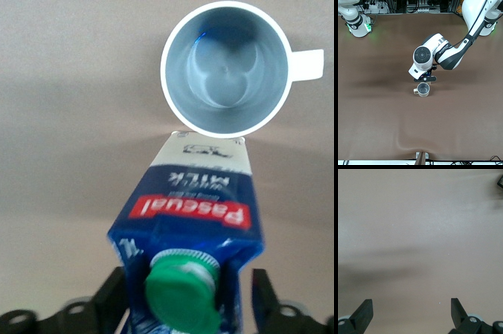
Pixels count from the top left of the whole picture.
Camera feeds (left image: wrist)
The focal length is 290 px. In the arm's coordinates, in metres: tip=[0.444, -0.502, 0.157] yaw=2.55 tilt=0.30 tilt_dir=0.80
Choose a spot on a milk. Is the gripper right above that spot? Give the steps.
Milk: pixel (191, 222)
Where the gripper would land: (190, 290)
Error right in the image ~ 0.005 m
Error up in the image ~ 0.052 m
Image right, in the arm's axes = (cos(yaw), sin(yaw)) = (cos(2.55), sin(2.55)) = (-0.830, 0.558)
Image up, in the arm's axes = (-sin(yaw), cos(yaw)) = (-0.558, -0.830)
Move = error right * image right + error up * image up = 0.005 * (-0.830, 0.558) + 0.052 * (-0.558, -0.830) = (-0.033, -0.040) m
Target = tip + move = (0.444, -0.502) + (-0.033, -0.040) = (0.411, -0.542) m
Distance to move = sqrt((-0.033)**2 + (-0.040)**2) = 0.052 m
Lined up (within 0.02 m)? 0.052 >= 0.02, so no
